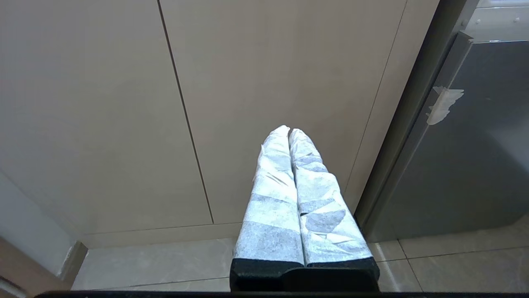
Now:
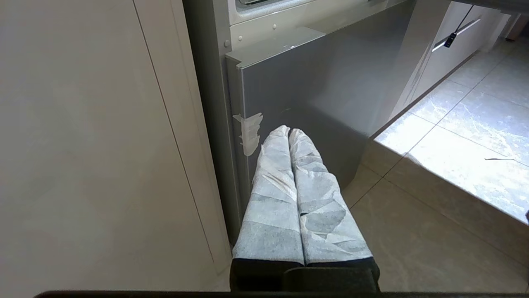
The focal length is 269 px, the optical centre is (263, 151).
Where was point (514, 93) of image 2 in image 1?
out of view
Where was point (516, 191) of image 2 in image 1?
out of view
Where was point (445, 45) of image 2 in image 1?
out of view
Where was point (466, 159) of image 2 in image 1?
out of view
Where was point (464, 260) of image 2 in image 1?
out of view
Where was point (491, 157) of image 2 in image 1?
out of view
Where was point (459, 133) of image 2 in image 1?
out of view
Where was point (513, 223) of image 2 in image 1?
out of view
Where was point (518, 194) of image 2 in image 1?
out of view
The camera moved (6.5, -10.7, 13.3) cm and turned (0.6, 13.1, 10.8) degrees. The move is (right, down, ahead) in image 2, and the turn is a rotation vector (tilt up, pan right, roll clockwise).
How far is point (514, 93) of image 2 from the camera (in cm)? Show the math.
Same point in image 1: out of view, so can't triangulate
Depth ≈ 179.1 cm
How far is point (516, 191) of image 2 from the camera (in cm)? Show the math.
Same point in image 1: out of view, so can't triangulate
Depth ≈ 122.4 cm
